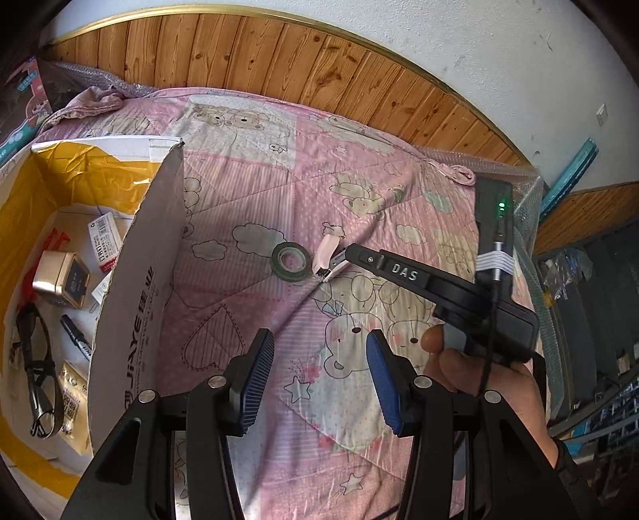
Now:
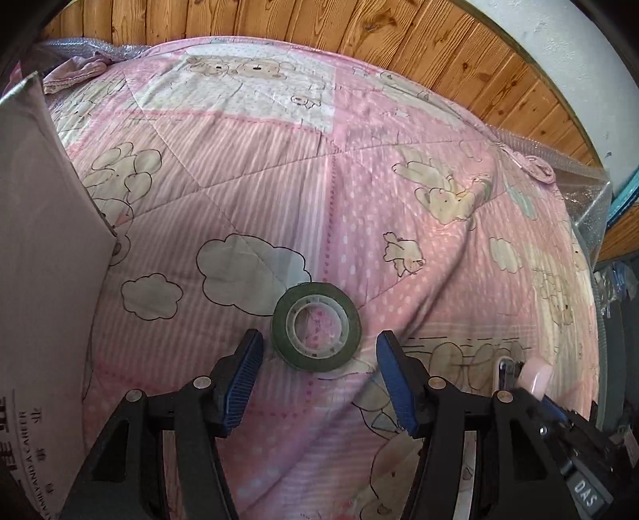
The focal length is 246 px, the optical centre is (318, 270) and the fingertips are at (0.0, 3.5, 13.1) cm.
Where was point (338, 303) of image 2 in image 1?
[300, 251]
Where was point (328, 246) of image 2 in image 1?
[294, 228]
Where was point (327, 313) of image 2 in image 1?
[296, 255]
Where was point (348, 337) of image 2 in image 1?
[306, 265]
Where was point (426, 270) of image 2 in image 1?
[346, 240]
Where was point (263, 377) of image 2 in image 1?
[268, 283]
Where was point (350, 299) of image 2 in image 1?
[305, 249]
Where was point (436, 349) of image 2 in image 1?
[355, 277]
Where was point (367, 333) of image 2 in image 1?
[315, 266]
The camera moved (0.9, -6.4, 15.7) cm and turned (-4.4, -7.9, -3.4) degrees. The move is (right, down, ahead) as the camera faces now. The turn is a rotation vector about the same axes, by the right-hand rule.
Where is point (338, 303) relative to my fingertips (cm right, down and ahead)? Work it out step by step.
Same point in image 1: (300, 251)
Lens distortion: small
Corrected for the turn = (300, 251) rotated by (4.4, 7.9, 3.4) degrees = (336, 232)
Disparity in y = 232 - 303 = -71 px
Pixels from centre = 232 - 270 = -38 px
Depth = (focal length * move down - pixels from centre * move ahead) / disparity = (246 * (-6.4) - (-38) * 15.7) / (-71) = (-1574.4 - (-596.6)) / (-71) = -977.8 / (-71) = 13.8 cm
Right of the camera = (x - centre x) * depth / focal length = (338 - 318) * 13.8 / 246 = 1.1 cm
Down from the camera = (y - centre y) * depth / focal length = (303 - 270) * 13.8 / 246 = 1.9 cm
Offset = (right, down, depth) - fingertips = (1.1, 1.9, 13.8) - (0.0, 3.5, 13.1) = (1.1, -1.6, 0.7) cm
If I closed now, would that point be between the fingertips? maybe
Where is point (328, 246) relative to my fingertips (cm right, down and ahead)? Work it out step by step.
Same point in image 1: (294, 228)
Lens distortion: small
Corrected for the turn = (294, 228) rotated by (4.4, 7.9, 3.4) degrees = (331, 208)
Disparity in y = 208 - 246 = -38 px
Pixels from centre = 208 - 270 = -62 px
Depth = (focal length * move down - pixels from centre * move ahead) / disparity = (246 * (-6.4) - (-62) * 15.7) / (-38) = (-1574.4 - (-973.4)) / (-38) = -601 / (-38) = 15.8 cm
Right of the camera = (x - centre x) * depth / focal length = (328 - 318) * 15.8 / 246 = 0.6 cm
Down from the camera = (y - centre y) * depth / focal length = (246 - 270) * 15.8 / 246 = -1.5 cm
Offset = (right, down, depth) - fingertips = (0.6, -1.5, 15.8) - (0.0, 3.5, 13.1) = (0.6, -5.0, 2.7) cm
If I closed now, would that point be between the fingertips? no
